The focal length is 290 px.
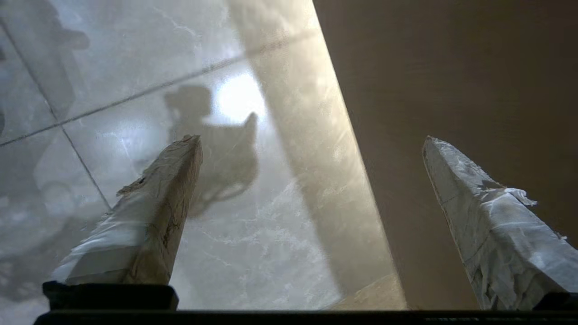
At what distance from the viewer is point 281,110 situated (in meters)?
0.549

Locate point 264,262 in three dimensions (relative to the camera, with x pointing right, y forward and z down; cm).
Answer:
(-5.1, 60.1, 20.5)

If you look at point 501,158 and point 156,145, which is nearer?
point 501,158

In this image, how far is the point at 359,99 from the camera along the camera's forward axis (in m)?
0.327

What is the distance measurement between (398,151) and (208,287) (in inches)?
18.50

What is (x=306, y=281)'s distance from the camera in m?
0.632

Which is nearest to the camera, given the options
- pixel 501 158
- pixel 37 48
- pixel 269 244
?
pixel 501 158

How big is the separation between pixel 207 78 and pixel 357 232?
44.0 centimetres

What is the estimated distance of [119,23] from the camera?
460mm

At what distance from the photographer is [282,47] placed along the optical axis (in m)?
0.526

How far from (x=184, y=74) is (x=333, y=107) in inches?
10.91

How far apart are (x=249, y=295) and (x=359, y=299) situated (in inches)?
9.67

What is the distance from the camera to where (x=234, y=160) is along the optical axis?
0.546 m

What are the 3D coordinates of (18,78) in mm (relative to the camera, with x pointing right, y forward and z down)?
(-414, 444, -129)

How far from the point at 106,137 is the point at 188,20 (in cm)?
24.0

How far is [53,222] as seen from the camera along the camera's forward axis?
0.497 metres

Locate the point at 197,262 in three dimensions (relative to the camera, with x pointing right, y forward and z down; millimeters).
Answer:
(-179, 568, 194)

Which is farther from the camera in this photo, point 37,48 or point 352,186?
point 352,186

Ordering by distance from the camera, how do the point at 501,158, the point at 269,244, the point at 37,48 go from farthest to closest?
the point at 269,244 → the point at 37,48 → the point at 501,158

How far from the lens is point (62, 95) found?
46.2cm

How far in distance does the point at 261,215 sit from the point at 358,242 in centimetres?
23.0

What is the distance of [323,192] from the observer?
0.603 metres
